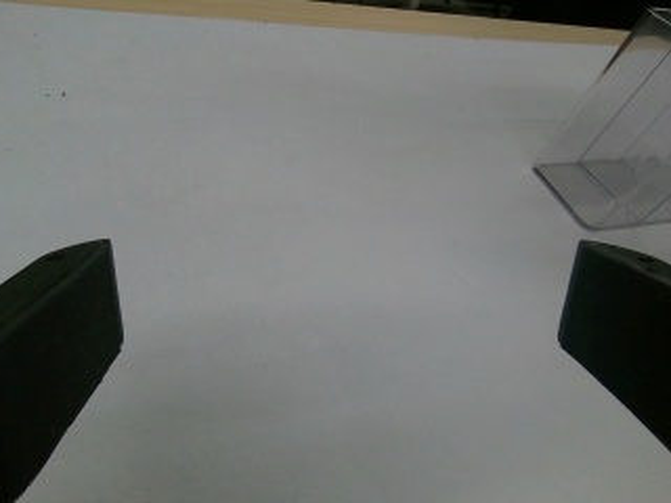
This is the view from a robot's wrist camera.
Give the pixel coordinates of the bare white sheet.
=> <338, 304>
